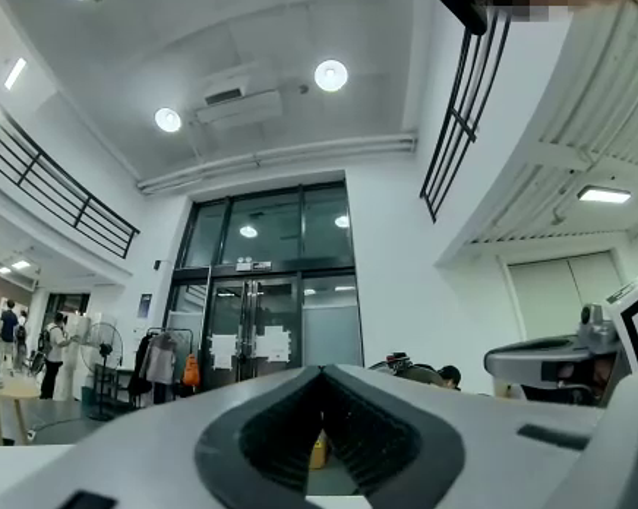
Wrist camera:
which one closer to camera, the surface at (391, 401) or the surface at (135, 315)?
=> The surface at (391, 401)
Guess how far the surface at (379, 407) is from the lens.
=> 0.07 m
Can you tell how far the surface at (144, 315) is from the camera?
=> 3.24 m
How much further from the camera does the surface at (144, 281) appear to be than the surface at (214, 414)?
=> 3.41 m
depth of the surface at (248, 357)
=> 3.21 m
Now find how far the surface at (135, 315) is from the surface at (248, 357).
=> 2.22 m
